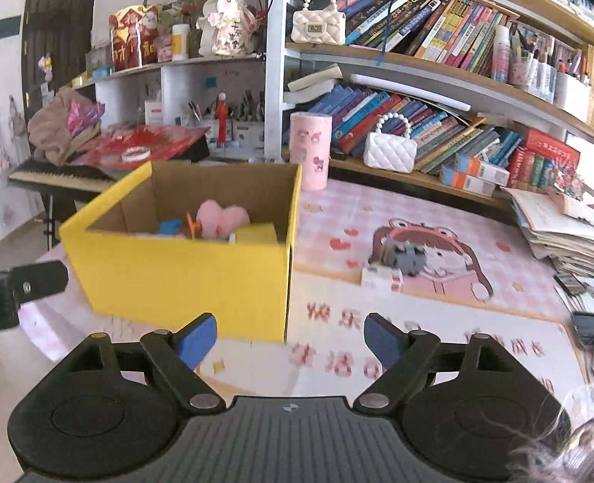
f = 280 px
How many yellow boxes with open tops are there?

One

What's the distance from my viewpoint to the small grey toy seen at (409,259)? Use centimetres. Tell me briefly.

Looks like 37.3 centimeters.

Measure how much further back the spot at (401,13) is relative to the spot at (281,384). Use centimetres. Answer in a sentence.

I'd say 25.8 centimeters.

Is it more than 200 centimeters from the camera to the spot at (261,31)? Answer yes or no.

No.

Find the depth of the white carton seen at (382,277). Use centimetres. Answer in a sentence.

It's 35.8 centimeters away.

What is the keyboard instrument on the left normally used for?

Playing music

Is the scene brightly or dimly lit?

Brightly lit

